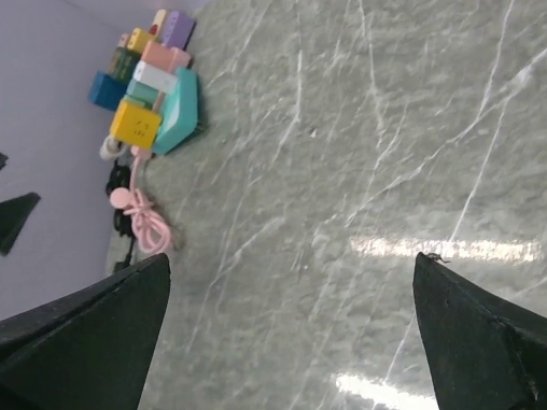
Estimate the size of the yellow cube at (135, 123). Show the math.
Real span ≈ 6.2 cm
Edges: (128, 143), (141, 107)
Span in the image = sqrt((141 - 128)^2 + (143 - 107)^2) = 38 px
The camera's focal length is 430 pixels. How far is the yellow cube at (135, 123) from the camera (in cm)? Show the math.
Depth = focal length * real span / span in the image = 430 * 6.2 / 38 = 70.2 cm
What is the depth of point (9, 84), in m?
0.741
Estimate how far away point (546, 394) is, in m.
0.066
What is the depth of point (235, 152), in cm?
60.9
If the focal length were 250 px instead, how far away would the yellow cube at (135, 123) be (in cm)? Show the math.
Depth = focal length * real span / span in the image = 250 * 6.2 / 38 = 40.8 cm
